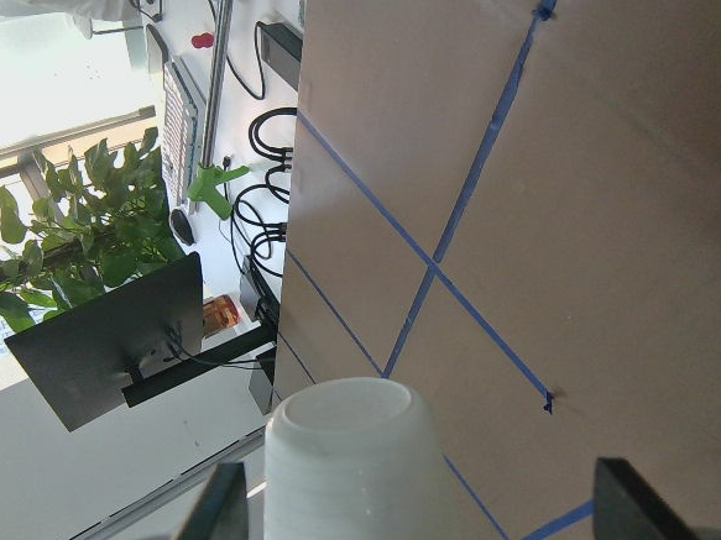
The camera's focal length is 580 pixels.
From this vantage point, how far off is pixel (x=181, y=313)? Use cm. About 110.2 centimetres.
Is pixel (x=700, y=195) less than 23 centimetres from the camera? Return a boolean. False
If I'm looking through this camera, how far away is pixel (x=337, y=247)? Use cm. About 68.9 centimetres.
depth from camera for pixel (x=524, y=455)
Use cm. About 54.2 centimetres.
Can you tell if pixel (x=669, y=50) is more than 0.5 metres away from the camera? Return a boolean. False
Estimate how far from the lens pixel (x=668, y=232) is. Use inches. About 12.9 inches.
